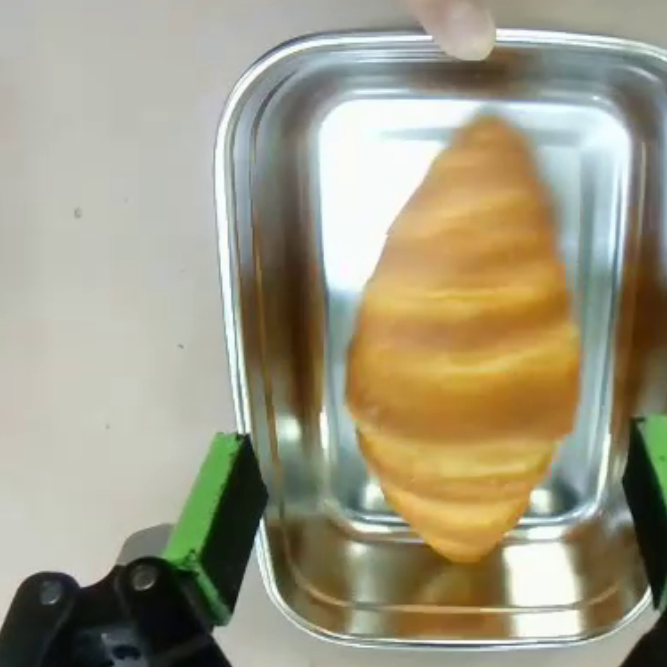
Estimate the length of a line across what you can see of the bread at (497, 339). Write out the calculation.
Physical size ≈ 6.3 cm
Endpoints: (353, 339), (578, 339)
Apparent size = 578 - 353 = 225 px
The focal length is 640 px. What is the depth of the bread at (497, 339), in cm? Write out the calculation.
Distance = focal length * physical size / apparent size = 640 * 6.3 / 225 = 17.9 cm
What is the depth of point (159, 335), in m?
0.22
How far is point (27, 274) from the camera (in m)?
0.21
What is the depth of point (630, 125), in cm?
18.8
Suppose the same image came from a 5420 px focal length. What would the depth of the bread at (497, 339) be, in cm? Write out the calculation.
Distance = focal length * physical size / apparent size = 5420 * 6.3 / 225 = 151.8 cm
